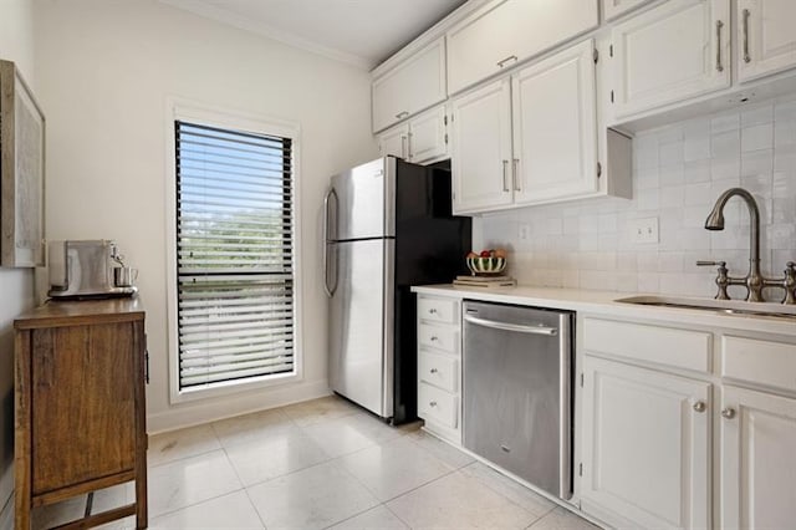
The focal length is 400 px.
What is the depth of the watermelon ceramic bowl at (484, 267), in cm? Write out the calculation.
Edge pixels: (466, 265), (506, 265)
Actual size ≈ 25.3 cm
Apparent size = 506 - 466 = 40 px
Depth = focal length * actual size / apparent size = 400 * 25.3 / 40 = 253.0 cm
